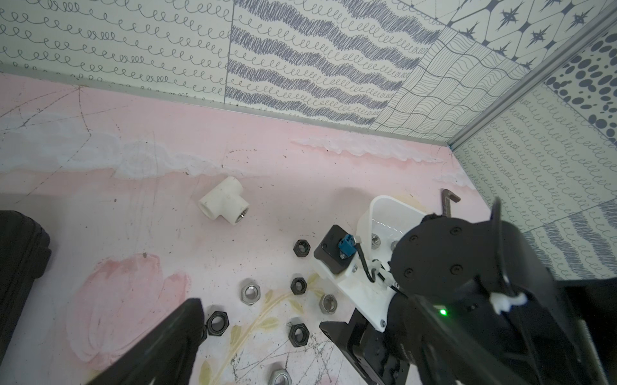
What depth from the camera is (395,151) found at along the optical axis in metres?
0.607

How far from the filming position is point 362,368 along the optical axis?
0.659 ft

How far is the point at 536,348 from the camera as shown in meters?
0.107

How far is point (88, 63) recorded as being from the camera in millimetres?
370

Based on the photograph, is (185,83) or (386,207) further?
(185,83)

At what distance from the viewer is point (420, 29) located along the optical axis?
438 millimetres

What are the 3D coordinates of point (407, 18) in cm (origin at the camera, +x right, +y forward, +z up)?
(19.7, 41.5, 30.6)

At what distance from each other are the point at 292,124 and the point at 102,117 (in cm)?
33.9

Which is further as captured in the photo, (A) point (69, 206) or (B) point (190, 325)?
(A) point (69, 206)

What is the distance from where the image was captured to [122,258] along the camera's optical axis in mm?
260

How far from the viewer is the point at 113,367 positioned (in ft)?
0.198

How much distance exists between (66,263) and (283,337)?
26.1cm

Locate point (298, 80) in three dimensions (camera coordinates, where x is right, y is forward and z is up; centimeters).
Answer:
(-1.4, 47.1, 21.9)

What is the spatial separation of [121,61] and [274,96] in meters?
0.277

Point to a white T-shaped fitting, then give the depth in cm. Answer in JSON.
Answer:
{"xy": [221, 201], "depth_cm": 31.3}

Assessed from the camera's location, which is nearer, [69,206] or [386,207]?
[69,206]

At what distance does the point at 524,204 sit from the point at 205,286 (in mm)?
821

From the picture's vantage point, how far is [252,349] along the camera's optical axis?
25.9 cm
